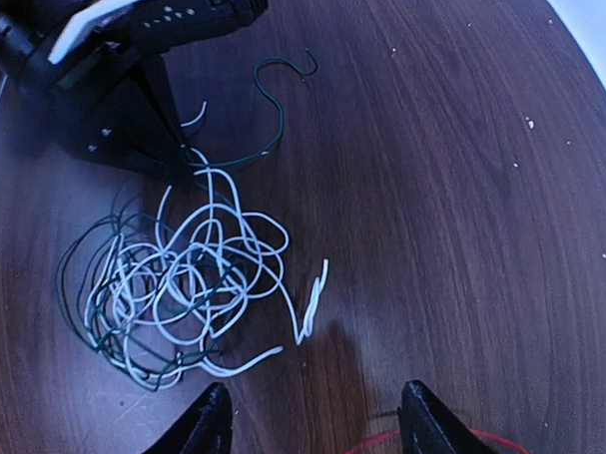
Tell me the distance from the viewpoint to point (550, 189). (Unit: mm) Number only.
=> 232
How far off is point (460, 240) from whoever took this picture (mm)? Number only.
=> 218
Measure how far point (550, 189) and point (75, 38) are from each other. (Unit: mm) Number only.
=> 334
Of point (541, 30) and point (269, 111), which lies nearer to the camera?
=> point (269, 111)
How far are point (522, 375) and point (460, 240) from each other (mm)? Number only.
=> 112
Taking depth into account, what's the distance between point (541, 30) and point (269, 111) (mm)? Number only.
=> 356
